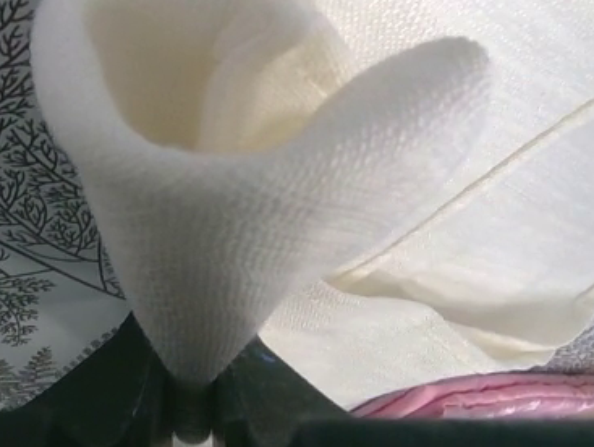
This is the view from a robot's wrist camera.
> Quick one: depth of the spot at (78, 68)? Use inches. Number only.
3.4
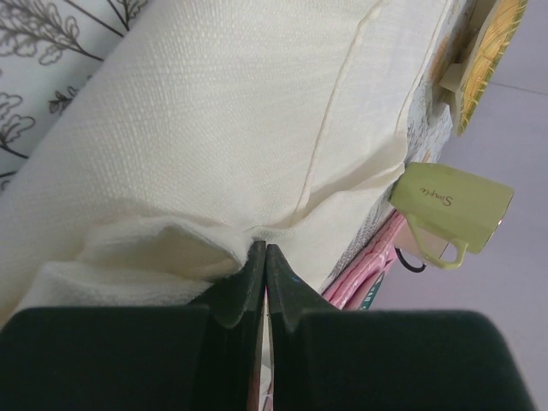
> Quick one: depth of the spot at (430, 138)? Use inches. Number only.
19.0
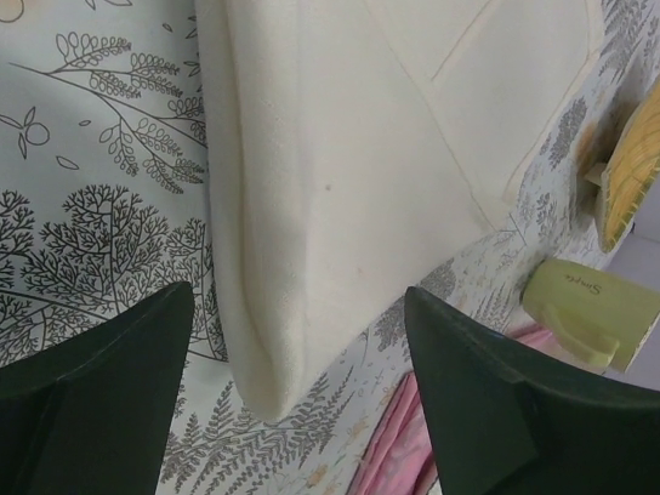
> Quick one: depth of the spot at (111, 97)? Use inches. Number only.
4.9
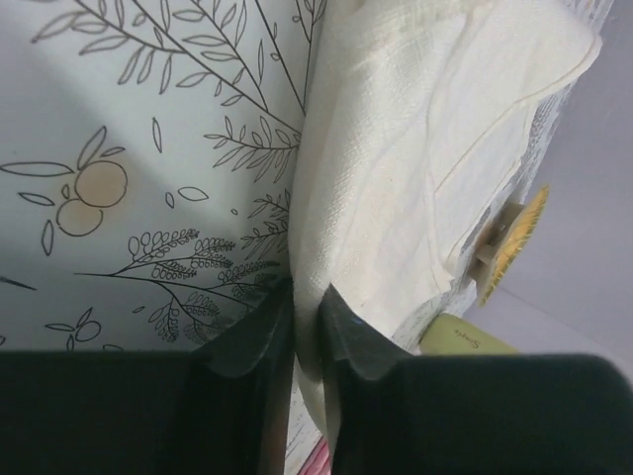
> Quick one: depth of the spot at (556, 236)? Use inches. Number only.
26.8
